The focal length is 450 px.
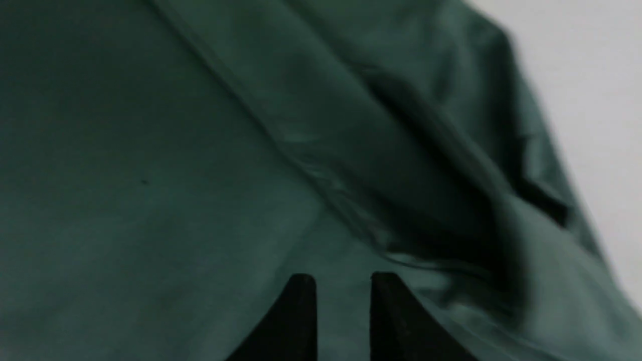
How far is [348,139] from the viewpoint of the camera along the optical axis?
197 millimetres

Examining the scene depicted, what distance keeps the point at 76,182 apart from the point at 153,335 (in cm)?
6.9

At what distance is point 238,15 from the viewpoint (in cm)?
19.3

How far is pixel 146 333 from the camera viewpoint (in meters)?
0.183

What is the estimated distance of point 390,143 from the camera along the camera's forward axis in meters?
0.197

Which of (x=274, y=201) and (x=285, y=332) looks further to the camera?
(x=274, y=201)

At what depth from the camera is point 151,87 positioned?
7.52 inches

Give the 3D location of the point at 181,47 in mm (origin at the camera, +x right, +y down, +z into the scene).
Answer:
(-63, -60, 194)

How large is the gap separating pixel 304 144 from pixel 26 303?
125 millimetres

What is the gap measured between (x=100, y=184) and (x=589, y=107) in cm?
21.0

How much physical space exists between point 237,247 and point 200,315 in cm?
3.1

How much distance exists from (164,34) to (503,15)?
0.147m

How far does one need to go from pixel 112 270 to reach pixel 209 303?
4.1 centimetres

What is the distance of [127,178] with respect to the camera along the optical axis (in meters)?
0.188

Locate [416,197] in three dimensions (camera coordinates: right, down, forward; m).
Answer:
(0.037, 0.004, 0.195)

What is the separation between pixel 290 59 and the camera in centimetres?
19.4

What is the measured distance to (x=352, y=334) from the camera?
189 millimetres

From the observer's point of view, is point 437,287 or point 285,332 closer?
point 285,332

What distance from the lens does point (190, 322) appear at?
7.27 inches

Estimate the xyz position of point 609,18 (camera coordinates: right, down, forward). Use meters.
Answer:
(0.125, -0.077, 0.205)

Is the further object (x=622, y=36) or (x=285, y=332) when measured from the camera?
(x=622, y=36)
